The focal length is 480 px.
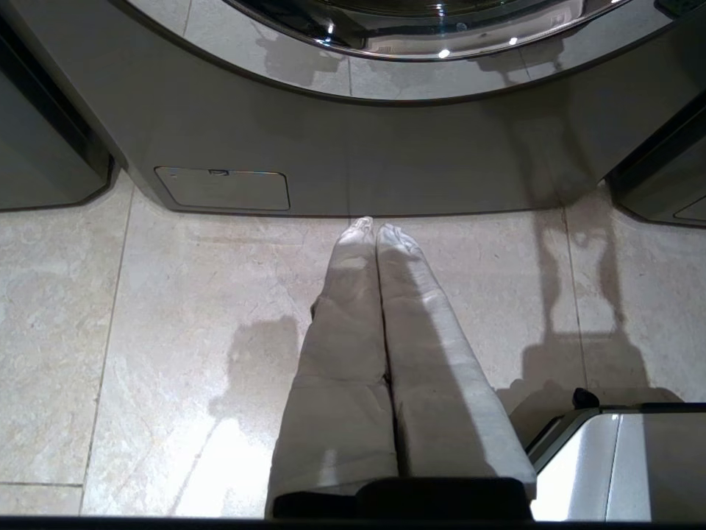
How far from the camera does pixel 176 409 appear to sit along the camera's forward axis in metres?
0.64

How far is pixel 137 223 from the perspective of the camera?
70.7 cm

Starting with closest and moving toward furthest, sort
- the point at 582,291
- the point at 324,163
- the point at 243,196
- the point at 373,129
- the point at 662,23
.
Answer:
the point at 662,23 < the point at 373,129 < the point at 324,163 < the point at 243,196 < the point at 582,291

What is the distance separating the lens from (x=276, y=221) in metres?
0.72

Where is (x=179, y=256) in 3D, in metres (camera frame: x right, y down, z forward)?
(-0.256, -0.013, 0.696)

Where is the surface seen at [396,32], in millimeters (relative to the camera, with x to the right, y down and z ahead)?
(33, -181, 377)

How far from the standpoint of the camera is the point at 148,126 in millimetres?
490

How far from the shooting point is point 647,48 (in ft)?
1.36

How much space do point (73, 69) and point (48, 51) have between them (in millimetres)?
23

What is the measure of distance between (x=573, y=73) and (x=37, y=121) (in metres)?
0.56

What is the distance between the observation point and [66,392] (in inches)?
24.91

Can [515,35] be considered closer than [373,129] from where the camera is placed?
Yes

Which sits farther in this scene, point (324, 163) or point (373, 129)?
point (324, 163)

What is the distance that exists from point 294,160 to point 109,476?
47.1 centimetres

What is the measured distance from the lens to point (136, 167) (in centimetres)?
57.7

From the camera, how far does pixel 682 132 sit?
1.974ft

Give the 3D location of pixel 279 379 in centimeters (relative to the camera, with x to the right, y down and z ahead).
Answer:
(-10.3, 15.7, 65.6)

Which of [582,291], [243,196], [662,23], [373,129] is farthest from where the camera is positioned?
[582,291]

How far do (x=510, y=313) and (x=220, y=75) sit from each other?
0.50 meters

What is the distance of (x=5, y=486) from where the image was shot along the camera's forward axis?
1.954ft

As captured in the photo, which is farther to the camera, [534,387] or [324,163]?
[534,387]

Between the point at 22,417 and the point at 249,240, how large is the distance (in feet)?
1.28

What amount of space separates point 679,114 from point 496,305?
1.052 ft
